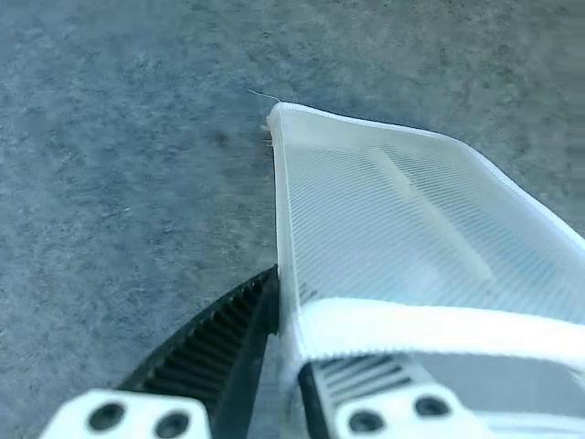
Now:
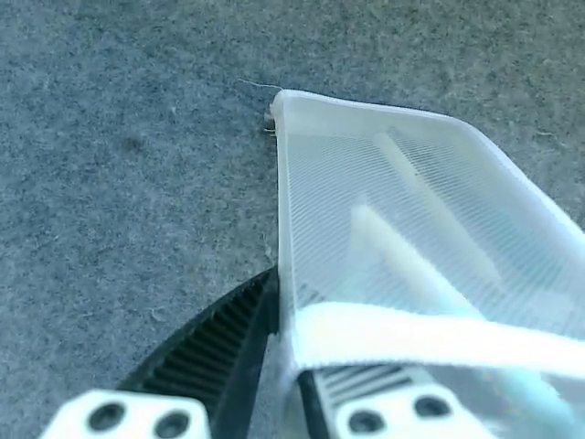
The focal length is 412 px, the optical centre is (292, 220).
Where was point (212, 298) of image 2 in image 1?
hidden
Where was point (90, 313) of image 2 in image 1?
[142, 288]
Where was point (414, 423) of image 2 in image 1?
on the gripper
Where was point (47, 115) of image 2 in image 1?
[142, 93]
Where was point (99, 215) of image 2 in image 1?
[171, 197]
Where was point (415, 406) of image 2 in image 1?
on the gripper
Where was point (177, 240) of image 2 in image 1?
[239, 237]
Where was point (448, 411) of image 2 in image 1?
on the gripper
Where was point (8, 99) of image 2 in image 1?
[109, 70]
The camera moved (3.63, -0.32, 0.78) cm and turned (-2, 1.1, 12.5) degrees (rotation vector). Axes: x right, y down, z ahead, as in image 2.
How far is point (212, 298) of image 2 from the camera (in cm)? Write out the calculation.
In image 1: hidden, so can't triangulate
Depth ≈ 26.4 cm
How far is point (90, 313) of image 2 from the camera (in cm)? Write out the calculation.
In image 1: (142, 288)
Lens distortion: small
Without the rotation = (142, 288) rotated by (2, -1.1, -12.5) degrees = (151, 305)
Disparity in x = 151 − 90 = 61 px
Pixels from centre = 151 − 292 = -141 px
Depth = (focal length × move right − pixels from centre × move ahead) / disparity = (412 × 3.63 − (-141) × 0.78) / 61 = (1495.56 − (-109.98)) / 61 = 1605.54 / 61 = 26.3 cm
